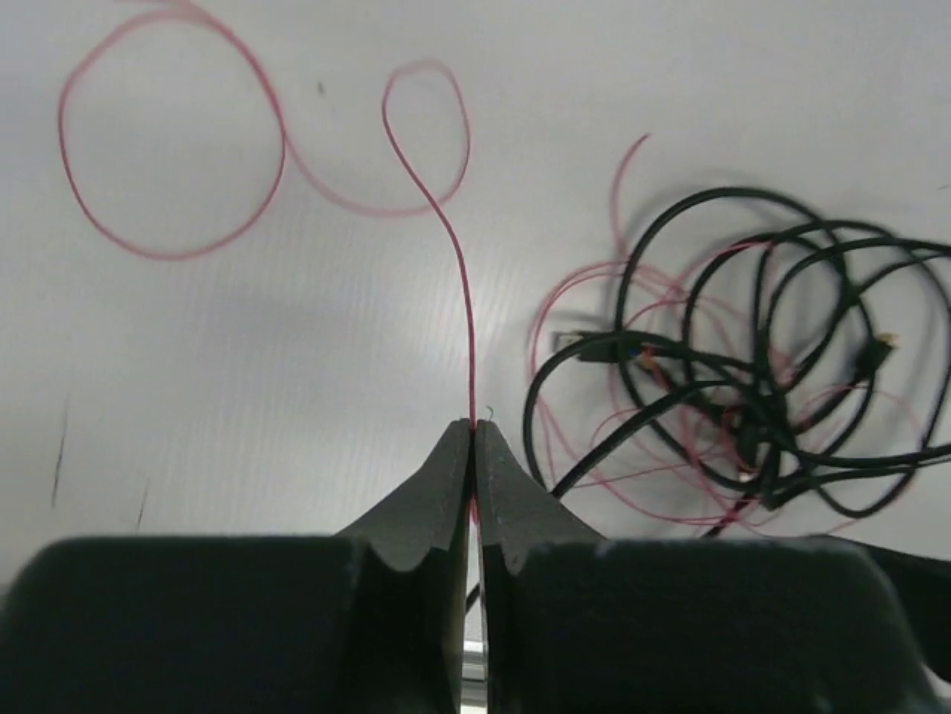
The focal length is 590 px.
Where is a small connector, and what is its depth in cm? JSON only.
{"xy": [877, 350], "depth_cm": 34.2}
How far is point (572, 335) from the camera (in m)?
0.312
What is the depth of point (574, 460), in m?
0.322
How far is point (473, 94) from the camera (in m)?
0.288
